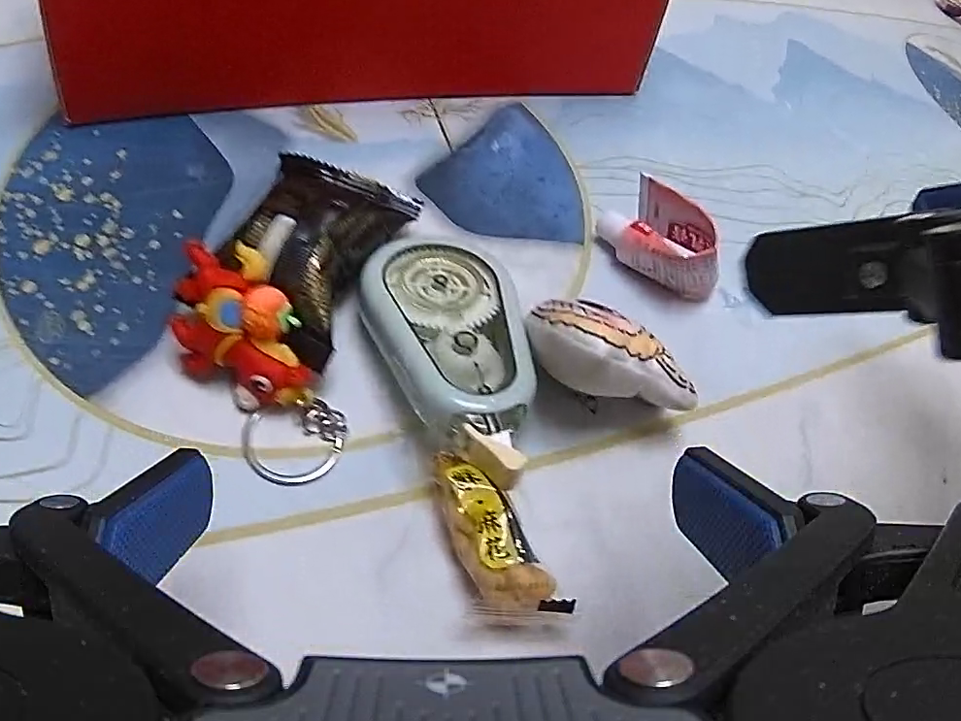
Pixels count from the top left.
To push the small plush @ (607, 354) toward the pale green correction tape @ (451, 325), should I put my hand on the left or right side of the small plush @ (607, 354), as seen from the camera?
[1] left [2] right
Answer: 2
Which side of the dark snack wrapper @ (315, 238), right or left in the image, would need padding to protect it from a sideways knock against the small plush @ (607, 354)?
[1] right [2] left
Answer: 1
After a quarter turn to the left, which edge would the pink tube @ (651, 241) be closer to, the top or bottom?
[1] bottom [2] top
Answer: 2
Sweeping the yellow snack bar @ (495, 539) away from the pink tube @ (651, 241) means moving it which way in the image, right or left?
[1] right [2] left
Answer: 2
Which side of the pale green correction tape @ (451, 325), right or left from the camera's view, can a gripper come in from sideways with no risk of bumping the red toy keychain @ (243, 335)?
[1] left [2] right
Answer: 2
